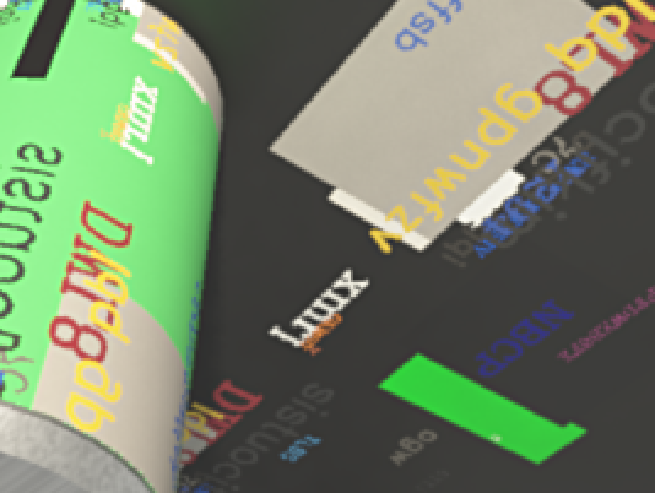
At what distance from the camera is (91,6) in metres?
0.20

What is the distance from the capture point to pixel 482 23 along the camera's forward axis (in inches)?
8.65

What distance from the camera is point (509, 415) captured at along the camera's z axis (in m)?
0.32

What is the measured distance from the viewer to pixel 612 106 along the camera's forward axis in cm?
23.6

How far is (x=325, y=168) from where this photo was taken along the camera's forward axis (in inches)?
9.75

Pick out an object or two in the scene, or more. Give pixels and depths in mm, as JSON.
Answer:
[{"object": "can", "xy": [20, 329], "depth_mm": 134}]
